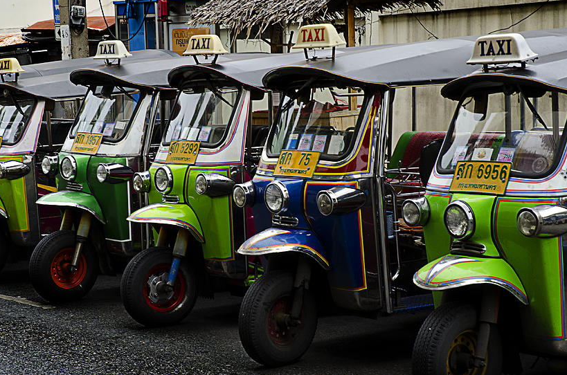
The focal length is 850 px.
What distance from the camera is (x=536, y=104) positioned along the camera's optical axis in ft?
15.6

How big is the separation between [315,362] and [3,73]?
4.86 meters

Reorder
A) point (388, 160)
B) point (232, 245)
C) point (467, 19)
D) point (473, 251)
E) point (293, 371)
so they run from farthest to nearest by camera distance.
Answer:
point (467, 19) → point (388, 160) → point (232, 245) → point (293, 371) → point (473, 251)

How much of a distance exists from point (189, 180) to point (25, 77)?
184 inches

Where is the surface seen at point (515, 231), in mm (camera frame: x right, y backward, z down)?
(1200, -4409, 227)

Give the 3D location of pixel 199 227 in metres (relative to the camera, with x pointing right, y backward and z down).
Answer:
(-0.64, -6.49, 0.30)

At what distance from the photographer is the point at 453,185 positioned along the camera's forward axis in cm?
481

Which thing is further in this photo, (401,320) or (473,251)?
(401,320)

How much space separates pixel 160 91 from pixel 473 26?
6561 mm

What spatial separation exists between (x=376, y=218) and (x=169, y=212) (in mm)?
1770

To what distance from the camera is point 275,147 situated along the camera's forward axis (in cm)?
602

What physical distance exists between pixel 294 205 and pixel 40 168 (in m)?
3.70

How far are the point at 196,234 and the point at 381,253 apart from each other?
63.0 inches

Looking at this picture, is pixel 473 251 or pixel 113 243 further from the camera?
pixel 113 243

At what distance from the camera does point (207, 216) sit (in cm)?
648

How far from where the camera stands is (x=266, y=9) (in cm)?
1162

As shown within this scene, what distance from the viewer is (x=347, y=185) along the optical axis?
17.8 ft

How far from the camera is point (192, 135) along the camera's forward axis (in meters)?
6.80

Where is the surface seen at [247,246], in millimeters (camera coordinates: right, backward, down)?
(-228, -5408, 376)

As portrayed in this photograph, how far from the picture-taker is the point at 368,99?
5.66 metres

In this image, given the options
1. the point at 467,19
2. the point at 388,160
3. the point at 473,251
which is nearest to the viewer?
the point at 473,251

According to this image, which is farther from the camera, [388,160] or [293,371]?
[388,160]

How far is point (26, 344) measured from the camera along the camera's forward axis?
613 centimetres
